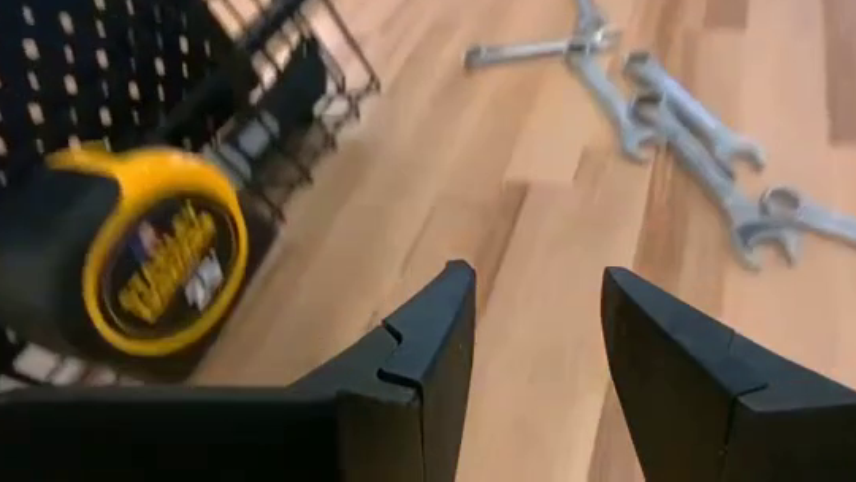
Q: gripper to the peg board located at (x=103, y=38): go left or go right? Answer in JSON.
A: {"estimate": "left"}
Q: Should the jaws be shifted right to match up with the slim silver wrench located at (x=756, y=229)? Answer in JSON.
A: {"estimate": true}
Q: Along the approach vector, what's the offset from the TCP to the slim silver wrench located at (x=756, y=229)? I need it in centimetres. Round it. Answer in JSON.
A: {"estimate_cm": 14}
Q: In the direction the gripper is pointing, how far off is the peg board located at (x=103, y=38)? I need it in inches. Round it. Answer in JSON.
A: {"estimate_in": 9}
